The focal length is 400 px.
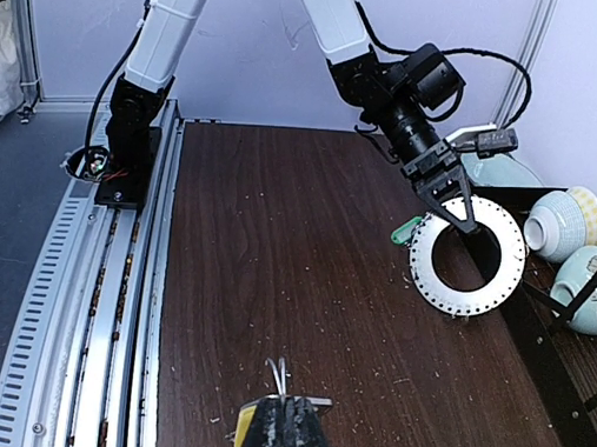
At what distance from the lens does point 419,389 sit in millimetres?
377

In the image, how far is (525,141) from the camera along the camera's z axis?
2.548 feet

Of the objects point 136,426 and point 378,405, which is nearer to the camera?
point 136,426

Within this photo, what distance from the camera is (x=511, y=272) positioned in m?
0.412

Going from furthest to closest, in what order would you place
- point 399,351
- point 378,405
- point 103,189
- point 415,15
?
point 415,15 → point 103,189 → point 399,351 → point 378,405

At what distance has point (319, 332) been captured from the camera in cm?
41.3

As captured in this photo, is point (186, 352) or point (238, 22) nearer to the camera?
point (186, 352)

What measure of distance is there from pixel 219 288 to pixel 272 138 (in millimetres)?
332

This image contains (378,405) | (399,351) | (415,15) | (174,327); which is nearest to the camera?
(378,405)

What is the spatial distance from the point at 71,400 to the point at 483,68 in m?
0.907

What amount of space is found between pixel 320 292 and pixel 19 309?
0.337 meters

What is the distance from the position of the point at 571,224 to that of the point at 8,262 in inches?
28.65

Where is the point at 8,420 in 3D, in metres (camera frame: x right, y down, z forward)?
(-0.256, 0.183, 0.263)

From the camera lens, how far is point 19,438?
0.256m

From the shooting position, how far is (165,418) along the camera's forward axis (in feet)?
1.030

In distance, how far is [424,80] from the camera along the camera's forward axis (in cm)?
44.3

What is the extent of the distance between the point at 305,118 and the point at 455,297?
0.485m

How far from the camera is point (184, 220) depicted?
496mm

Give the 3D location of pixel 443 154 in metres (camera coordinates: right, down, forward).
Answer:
(0.162, -0.075, 0.423)

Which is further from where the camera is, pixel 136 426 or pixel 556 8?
pixel 556 8

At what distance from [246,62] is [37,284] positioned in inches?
20.31

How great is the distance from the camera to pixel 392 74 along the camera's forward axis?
446mm

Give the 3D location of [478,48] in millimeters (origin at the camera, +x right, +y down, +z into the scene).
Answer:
(382, -359, 724)
